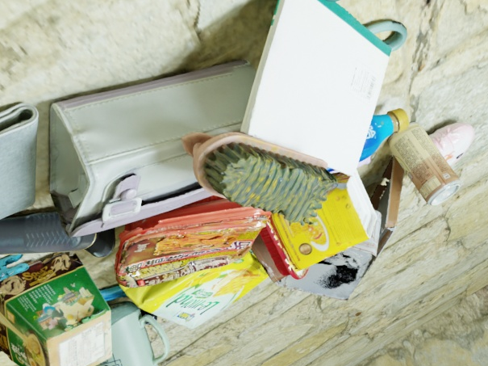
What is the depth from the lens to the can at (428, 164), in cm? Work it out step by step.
Edge pixels: (400, 131), (448, 198)
Real span parallel to the image plane ≈ 12.0 cm
Apparent span = √((448 − 400)² + (198 − 131)²) = 82 px
Focal length ≈ 740 px
Distance = focal length × real span ÷ apparent span = 740 × 12.0 ÷ 82 = 108.3 cm
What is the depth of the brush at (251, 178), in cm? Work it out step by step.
Edge pixels: (182, 139), (332, 190)
Real span parallel to the image plane ≈ 14.1 cm
Apparent span = √((332 − 182)² + (190 − 139)²) = 158 px
Distance = focal length × real span ÷ apparent span = 740 × 14.1 ÷ 158 = 66.0 cm
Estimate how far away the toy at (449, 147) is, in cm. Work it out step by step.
Edge pixels: (439, 152), (474, 128)
Real span parallel to the image plane ≈ 6.8 cm
Apparent span = √((474 − 439)² + (152 − 128)²) = 42 px
Distance = focal length × real span ÷ apparent span = 740 × 6.8 ÷ 42 = 119.8 cm
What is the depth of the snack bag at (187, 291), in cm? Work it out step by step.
Edge pixels: (138, 307), (266, 272)
Real span parallel to the image plane ≈ 18.9 cm
Apparent span = √((266 − 138)² + (307 − 272)²) = 133 px
Distance = focal length × real span ÷ apparent span = 740 × 18.9 ÷ 133 = 105.2 cm
